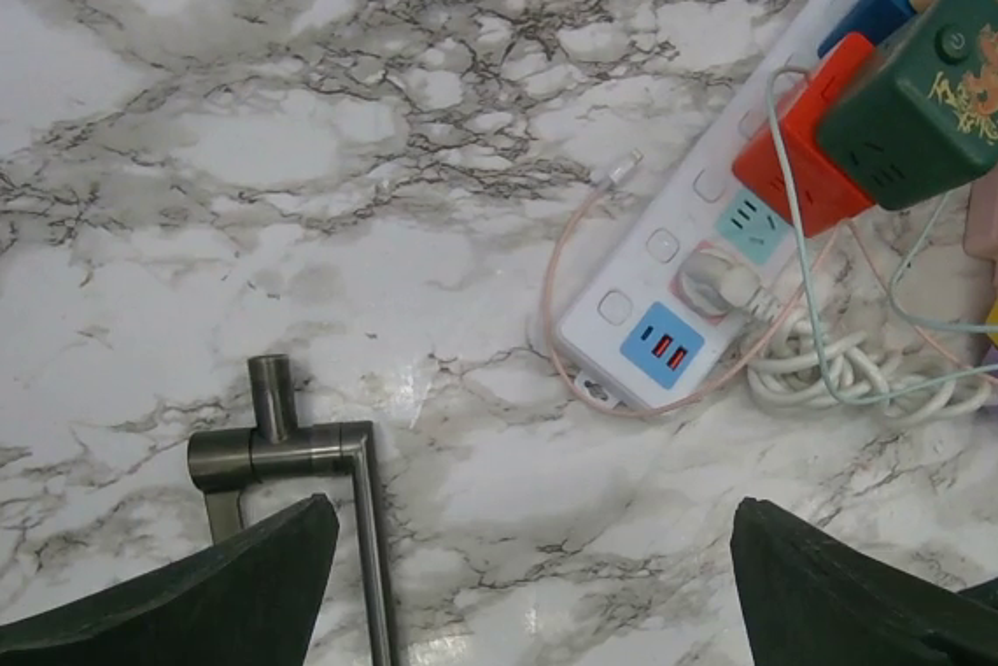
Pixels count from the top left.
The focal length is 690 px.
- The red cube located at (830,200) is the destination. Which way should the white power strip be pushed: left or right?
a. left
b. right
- b.
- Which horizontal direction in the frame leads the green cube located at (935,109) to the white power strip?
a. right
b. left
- b.
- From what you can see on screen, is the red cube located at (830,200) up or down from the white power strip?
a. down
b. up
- b.
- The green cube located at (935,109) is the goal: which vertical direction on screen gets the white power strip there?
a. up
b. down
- a.
